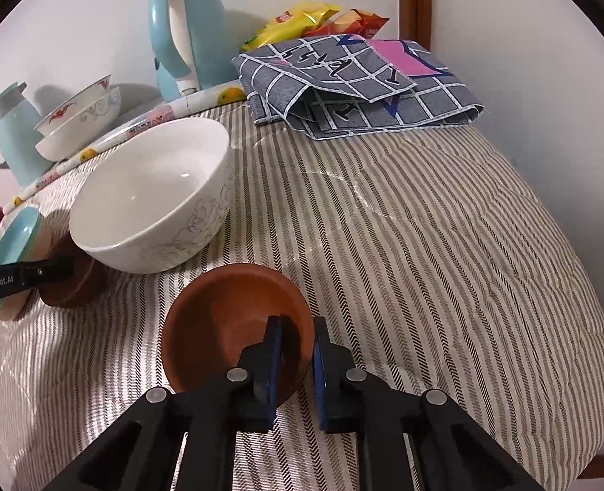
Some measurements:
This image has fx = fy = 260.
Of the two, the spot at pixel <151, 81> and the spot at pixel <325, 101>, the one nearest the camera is the spot at pixel <325, 101>.
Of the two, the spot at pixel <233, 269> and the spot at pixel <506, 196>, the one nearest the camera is the spot at pixel <233, 269>.
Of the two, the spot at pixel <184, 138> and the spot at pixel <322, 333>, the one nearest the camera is the spot at pixel <322, 333>.
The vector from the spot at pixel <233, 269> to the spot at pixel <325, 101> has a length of 20.7 centimeters.
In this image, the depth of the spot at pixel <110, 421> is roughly 10.0 centimeters.
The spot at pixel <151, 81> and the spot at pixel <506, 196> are 61.3 centimeters apart.
